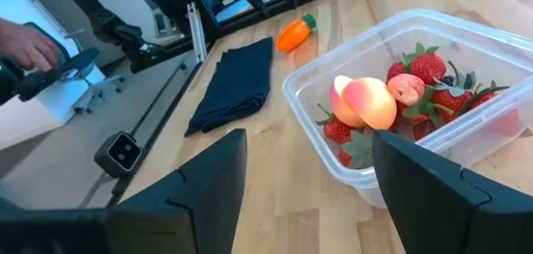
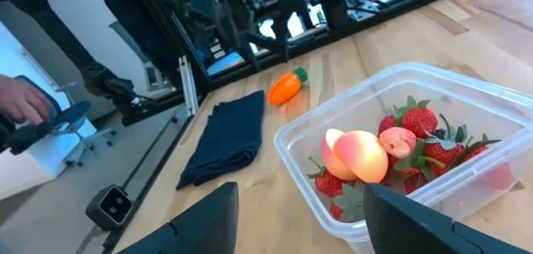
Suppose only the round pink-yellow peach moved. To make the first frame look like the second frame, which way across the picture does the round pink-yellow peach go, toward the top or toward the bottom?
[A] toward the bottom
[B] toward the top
[A]
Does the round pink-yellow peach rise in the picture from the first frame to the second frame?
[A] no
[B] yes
[A]
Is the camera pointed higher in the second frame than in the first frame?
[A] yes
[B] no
[A]
